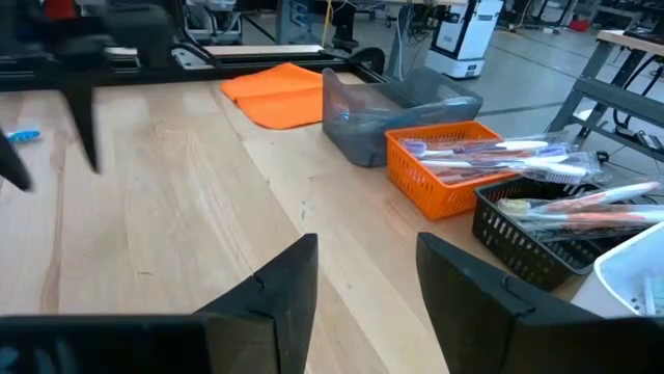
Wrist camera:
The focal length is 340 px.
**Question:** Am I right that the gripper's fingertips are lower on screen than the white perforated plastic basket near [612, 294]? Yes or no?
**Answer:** No.

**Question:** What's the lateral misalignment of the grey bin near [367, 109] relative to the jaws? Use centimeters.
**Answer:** Looks like 2.8 cm right.

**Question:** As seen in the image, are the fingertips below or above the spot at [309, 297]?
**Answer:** In the image, the fingertips are above the spot at [309, 297].

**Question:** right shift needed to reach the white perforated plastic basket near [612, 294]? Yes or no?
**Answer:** Yes.

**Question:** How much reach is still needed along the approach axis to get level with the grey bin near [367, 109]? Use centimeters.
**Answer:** Around 30.0 cm forward.

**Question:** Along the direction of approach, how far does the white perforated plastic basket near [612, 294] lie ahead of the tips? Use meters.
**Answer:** The white perforated plastic basket near [612, 294]: 0.072 m.

